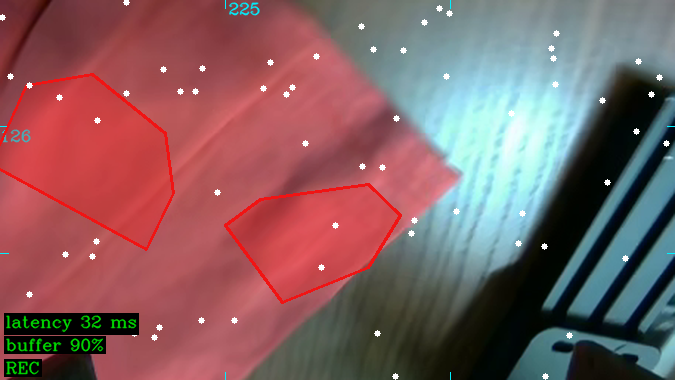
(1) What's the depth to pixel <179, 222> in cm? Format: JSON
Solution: {"estimate_cm": 19.3}
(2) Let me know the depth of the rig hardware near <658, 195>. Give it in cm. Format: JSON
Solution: {"estimate_cm": 19.1}
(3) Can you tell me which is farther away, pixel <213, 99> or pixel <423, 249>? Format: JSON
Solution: {"estimate": "pixel <423, 249>"}
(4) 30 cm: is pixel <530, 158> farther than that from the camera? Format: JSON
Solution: {"estimate": false}
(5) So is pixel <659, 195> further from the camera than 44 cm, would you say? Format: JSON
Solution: {"estimate": false}
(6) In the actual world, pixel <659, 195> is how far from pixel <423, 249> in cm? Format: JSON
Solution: {"estimate_cm": 9.5}
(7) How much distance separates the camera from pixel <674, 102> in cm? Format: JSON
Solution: {"estimate_cm": 17.6}
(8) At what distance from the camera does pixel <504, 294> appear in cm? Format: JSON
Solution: {"estimate_cm": 23.1}
